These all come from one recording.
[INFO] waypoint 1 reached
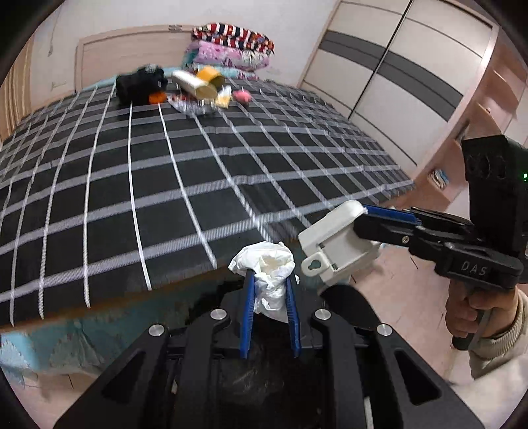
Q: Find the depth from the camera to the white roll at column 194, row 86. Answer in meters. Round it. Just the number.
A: 0.25
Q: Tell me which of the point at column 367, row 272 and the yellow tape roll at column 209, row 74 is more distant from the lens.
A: point at column 367, row 272
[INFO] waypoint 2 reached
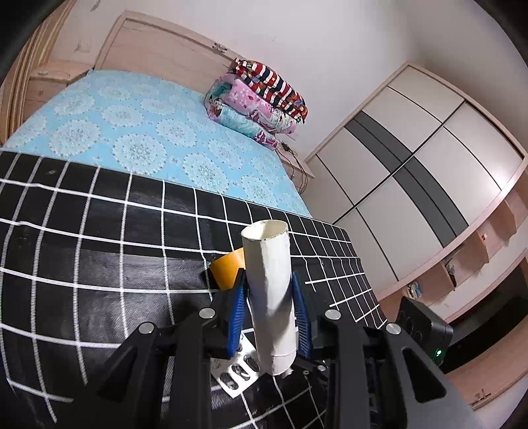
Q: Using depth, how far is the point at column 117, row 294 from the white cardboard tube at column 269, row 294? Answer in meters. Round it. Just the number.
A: 0.14
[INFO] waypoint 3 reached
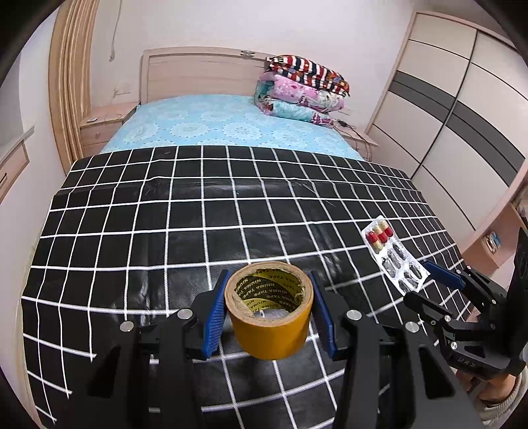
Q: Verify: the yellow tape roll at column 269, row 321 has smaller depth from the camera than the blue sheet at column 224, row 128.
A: Yes.
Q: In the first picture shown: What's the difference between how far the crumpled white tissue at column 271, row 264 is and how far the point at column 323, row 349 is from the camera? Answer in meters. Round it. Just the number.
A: 0.06
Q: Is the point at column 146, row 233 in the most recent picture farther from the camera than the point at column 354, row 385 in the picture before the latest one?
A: Yes.
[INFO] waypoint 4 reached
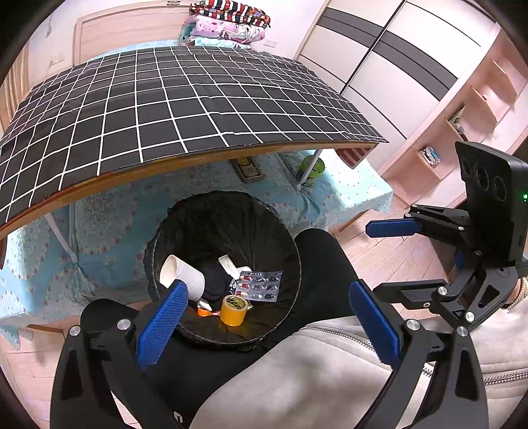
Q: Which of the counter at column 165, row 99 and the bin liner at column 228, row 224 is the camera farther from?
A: bin liner
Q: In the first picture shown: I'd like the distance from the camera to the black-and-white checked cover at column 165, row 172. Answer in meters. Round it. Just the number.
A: 0.18
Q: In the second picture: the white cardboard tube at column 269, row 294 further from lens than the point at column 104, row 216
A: No.
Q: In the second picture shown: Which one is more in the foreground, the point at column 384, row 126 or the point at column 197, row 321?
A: point at column 197, row 321
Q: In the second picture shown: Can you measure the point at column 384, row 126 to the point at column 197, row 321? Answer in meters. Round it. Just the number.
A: 2.25
